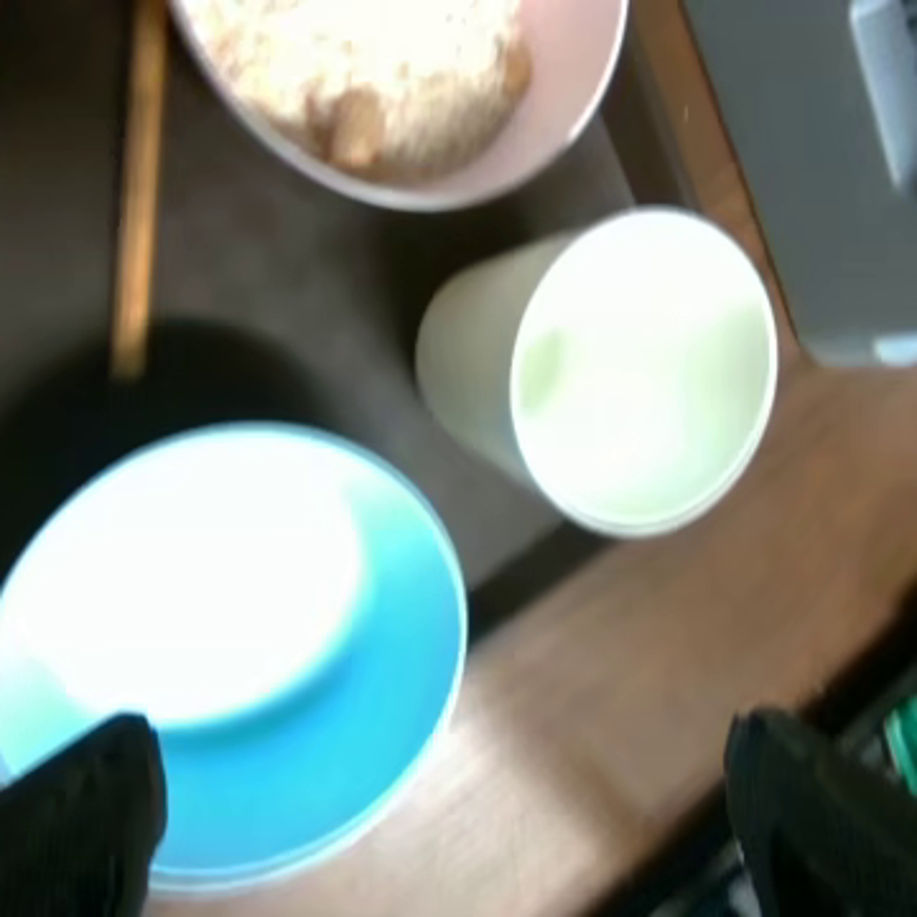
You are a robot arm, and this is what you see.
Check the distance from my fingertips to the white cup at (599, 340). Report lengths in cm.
Distance is 18.4 cm.
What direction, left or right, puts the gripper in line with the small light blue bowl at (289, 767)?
Looks like left.
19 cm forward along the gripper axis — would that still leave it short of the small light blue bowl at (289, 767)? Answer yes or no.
no
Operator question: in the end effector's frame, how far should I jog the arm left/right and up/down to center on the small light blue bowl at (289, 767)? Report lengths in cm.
Shift 4.3 cm to the left and 11.5 cm down.
